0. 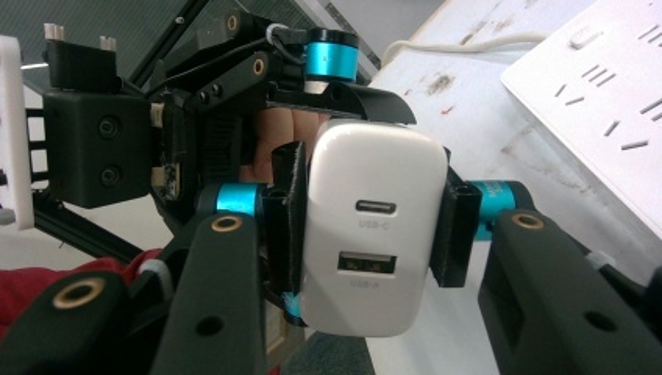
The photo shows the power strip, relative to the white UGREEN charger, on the right.
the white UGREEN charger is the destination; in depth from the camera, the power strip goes closer
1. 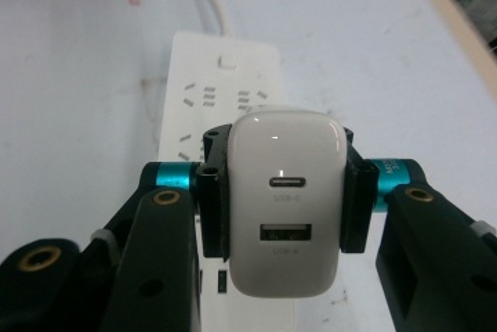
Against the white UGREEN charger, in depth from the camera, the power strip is farther.
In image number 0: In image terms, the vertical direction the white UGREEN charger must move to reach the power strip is up.
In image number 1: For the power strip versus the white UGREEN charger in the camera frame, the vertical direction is up.
